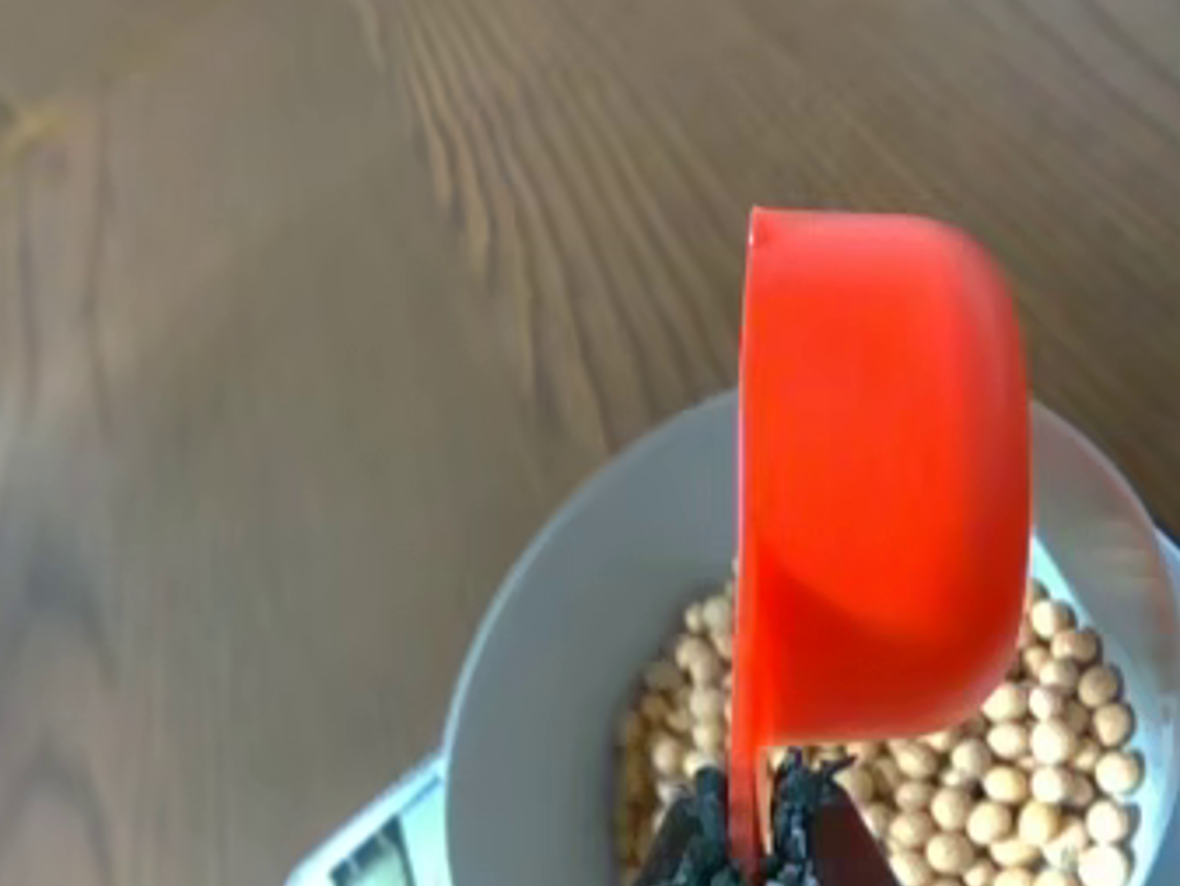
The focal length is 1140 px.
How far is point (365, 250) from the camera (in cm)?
48.3
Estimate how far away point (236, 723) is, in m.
0.35
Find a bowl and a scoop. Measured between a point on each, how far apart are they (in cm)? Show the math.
Bowl: at (625, 555), depth ≈ 21.5 cm
Scoop: at (884, 362), depth ≈ 10.0 cm
Gap in the image plane ≈ 4.2 cm
Depth gap = 21.5 − 10.0 = 11.5 cm
Straight-line distance = √(gap in the image plane² + depth gap²) = √(4.2² + 11.5²) = 12.2 cm
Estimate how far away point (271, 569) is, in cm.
39.0
